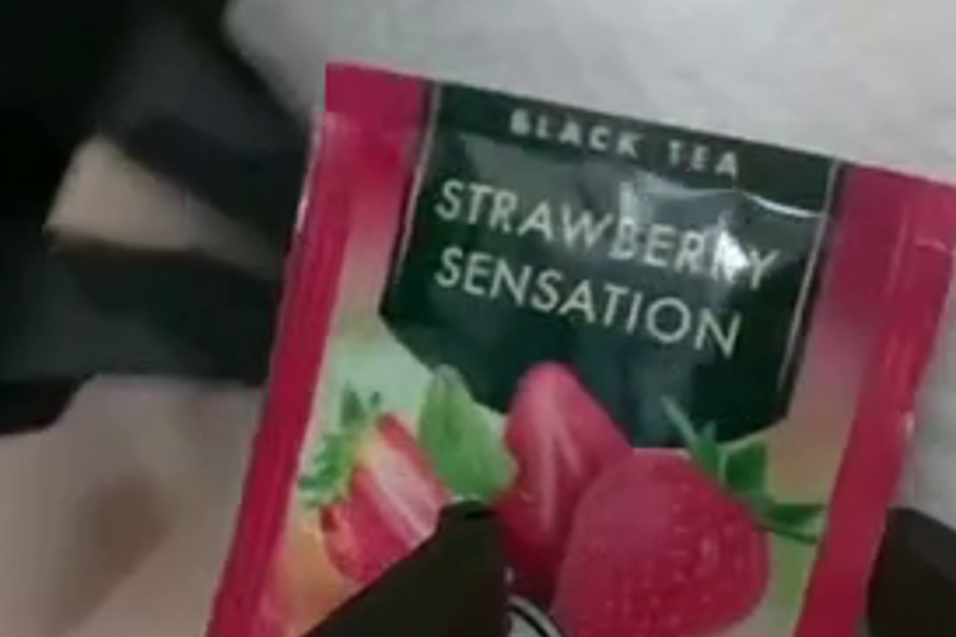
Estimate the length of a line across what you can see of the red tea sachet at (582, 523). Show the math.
Physical size ~ 6.3 cm
Opposite edges: (257, 451), (862, 586)
Size in the image = sqrt((862 - 257)**2 + (586 - 451)**2) = 620 px
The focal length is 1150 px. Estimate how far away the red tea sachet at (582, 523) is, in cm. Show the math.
Distance = focal length * physical size / size in the image = 1150 * 6.3 / 620 = 11.7 cm
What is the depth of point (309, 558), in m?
0.12
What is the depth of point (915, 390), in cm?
10.2
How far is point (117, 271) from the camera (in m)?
0.14
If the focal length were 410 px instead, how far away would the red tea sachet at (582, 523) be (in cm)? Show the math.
Distance = focal length * physical size / size in the image = 410 * 6.3 / 620 = 4.2 cm
